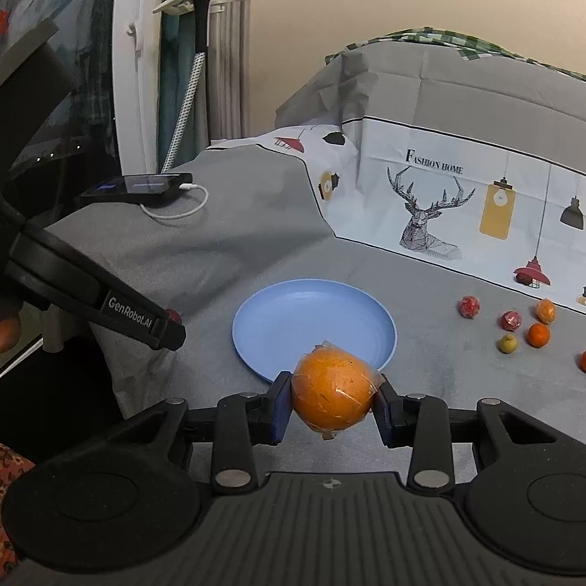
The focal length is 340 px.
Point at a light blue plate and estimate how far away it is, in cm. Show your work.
Pixel: (280, 324)
Edge pixels: (232, 336), (392, 319)
Size in pixels = √((392 − 232)² + (336 − 319)²) = 161 px
Actual size ≈ 20.2 cm
Distance from the camera = focal length × actual size / size in pixels = 340 × 20.2 / 161 = 42.7 cm
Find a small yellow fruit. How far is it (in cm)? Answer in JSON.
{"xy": [507, 345], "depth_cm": 42.1}
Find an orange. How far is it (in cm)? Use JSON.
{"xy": [537, 336], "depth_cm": 43.0}
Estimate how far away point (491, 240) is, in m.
0.626
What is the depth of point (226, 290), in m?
0.451
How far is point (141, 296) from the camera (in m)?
0.124
